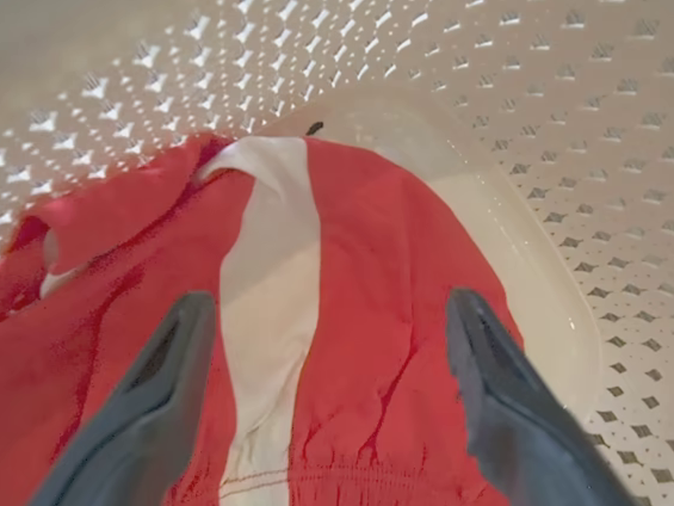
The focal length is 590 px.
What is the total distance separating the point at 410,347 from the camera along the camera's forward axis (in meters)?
0.217

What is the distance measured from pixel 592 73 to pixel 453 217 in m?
0.080

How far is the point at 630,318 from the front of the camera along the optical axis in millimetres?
211

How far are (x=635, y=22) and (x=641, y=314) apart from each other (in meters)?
0.113

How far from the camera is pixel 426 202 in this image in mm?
213

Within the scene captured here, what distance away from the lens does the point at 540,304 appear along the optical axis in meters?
0.244

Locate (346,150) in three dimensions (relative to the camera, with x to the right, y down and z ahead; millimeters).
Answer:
(3, -36, 205)

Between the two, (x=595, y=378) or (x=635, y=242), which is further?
(x=595, y=378)

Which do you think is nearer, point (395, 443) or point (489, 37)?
point (489, 37)

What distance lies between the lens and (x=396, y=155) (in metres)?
0.219

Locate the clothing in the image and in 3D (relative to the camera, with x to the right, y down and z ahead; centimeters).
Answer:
(366, 240), at (1.1, -0.5, 20.9)

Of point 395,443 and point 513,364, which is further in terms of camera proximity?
point 395,443

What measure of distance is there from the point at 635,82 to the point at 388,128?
86mm

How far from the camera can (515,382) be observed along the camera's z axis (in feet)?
0.266

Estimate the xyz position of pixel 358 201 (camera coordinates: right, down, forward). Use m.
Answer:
(0.007, -0.018, 0.206)

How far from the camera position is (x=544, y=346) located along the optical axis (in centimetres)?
24.6

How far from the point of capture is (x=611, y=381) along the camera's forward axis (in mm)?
233

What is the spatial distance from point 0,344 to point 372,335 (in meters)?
0.120

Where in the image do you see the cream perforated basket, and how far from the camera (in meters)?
(665,179), 0.163 meters
